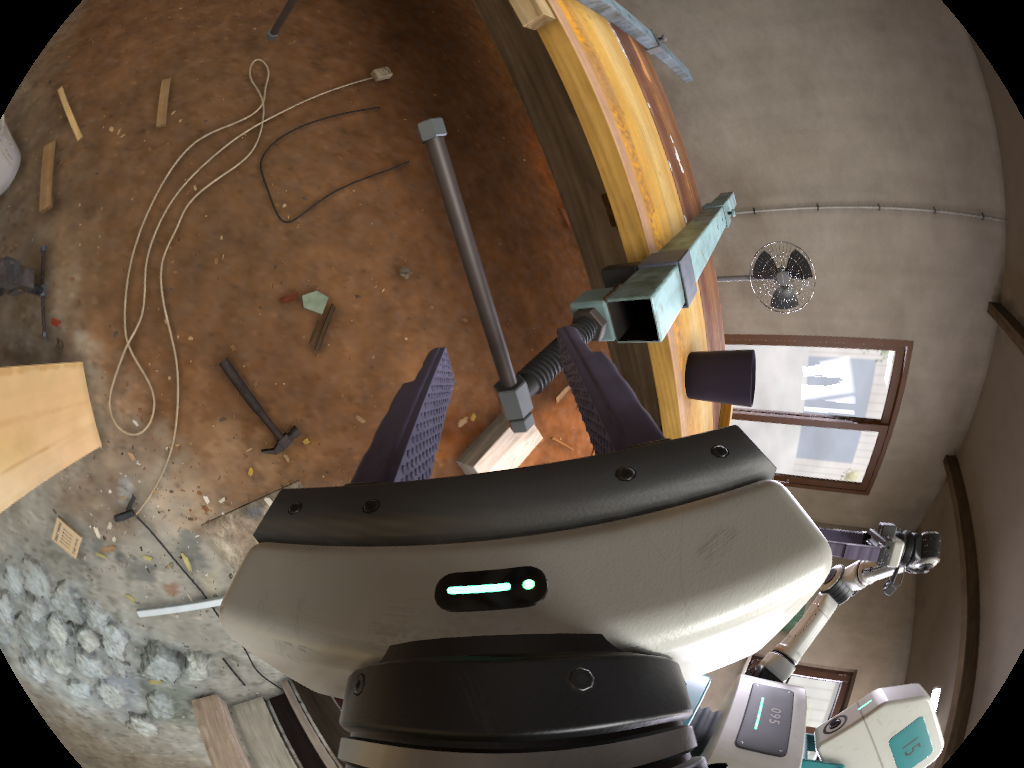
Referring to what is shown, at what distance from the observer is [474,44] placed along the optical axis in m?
1.072

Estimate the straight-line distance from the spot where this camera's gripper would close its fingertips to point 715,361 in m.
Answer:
0.416

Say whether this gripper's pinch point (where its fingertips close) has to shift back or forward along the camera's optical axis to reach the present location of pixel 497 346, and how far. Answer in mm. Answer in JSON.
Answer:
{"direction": "forward", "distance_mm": 21}

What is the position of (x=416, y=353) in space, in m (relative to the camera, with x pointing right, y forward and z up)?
(-0.299, 1.058, 0.096)

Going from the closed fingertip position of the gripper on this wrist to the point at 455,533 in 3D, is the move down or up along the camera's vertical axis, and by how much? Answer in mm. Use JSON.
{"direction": "down", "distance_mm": 47}

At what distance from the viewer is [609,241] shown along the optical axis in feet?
1.729

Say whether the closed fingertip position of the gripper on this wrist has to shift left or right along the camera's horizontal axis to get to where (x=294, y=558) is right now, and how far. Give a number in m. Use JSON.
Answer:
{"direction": "left", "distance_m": 0.043}

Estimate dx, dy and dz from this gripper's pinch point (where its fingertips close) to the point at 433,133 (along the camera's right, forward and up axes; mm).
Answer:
(-39, -54, 121)

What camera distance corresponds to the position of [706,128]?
1524 millimetres

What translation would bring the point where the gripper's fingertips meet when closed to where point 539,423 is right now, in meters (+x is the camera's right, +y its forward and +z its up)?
(0.125, 1.308, -0.191)

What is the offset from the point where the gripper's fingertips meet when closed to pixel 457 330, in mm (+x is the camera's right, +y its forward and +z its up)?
(-182, 963, 166)

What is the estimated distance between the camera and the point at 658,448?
7.6cm

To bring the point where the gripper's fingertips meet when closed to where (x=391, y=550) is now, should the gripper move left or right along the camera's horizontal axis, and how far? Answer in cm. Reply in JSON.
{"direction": "left", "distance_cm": 1.9}

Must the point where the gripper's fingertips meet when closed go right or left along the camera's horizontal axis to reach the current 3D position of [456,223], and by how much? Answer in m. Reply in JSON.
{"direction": "left", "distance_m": 0.028}

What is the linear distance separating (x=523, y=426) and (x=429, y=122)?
215 millimetres

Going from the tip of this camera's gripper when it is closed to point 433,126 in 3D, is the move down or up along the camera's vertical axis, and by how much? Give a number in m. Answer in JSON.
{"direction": "up", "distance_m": 0.125}

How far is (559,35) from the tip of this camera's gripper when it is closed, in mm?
412

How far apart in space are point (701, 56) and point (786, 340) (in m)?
2.026

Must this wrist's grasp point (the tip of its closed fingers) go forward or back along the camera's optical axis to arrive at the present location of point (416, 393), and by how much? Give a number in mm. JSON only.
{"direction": "back", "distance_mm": 58}
